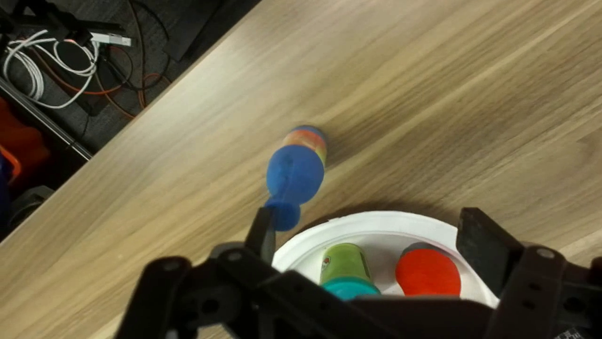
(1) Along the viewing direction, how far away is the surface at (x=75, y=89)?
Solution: The surface at (x=75, y=89) sits 1358 millimetres from the camera.
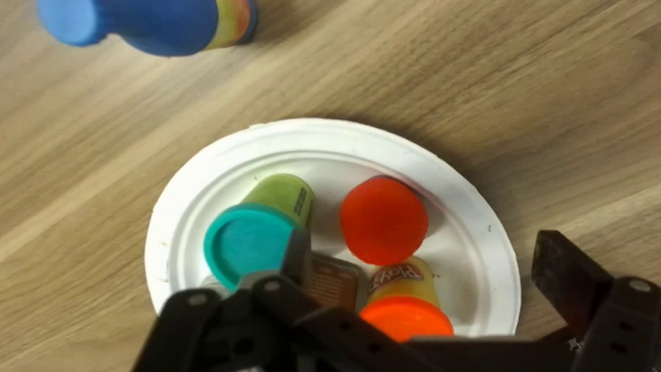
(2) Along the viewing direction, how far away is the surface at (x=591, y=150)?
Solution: The surface at (x=591, y=150) sits 208 millimetres from the camera.
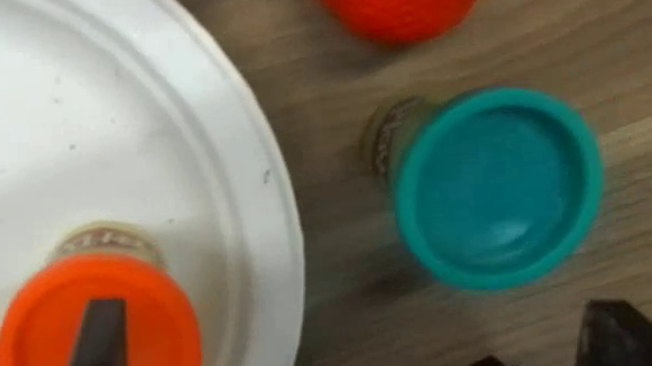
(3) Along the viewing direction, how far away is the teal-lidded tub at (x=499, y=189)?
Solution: The teal-lidded tub at (x=499, y=189) sits 222 millimetres from the camera.
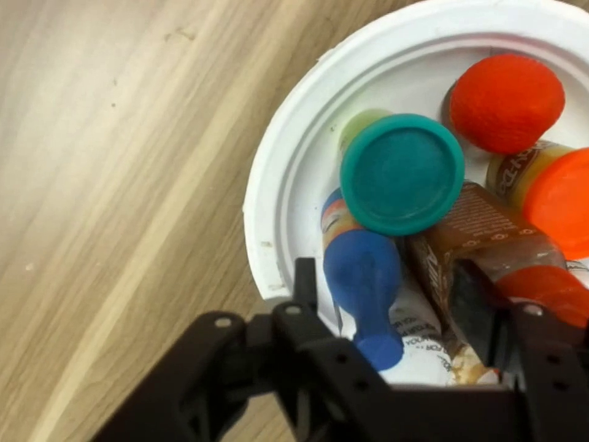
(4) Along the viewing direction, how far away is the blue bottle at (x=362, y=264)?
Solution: The blue bottle at (x=362, y=264) sits 180 millimetres from the camera.
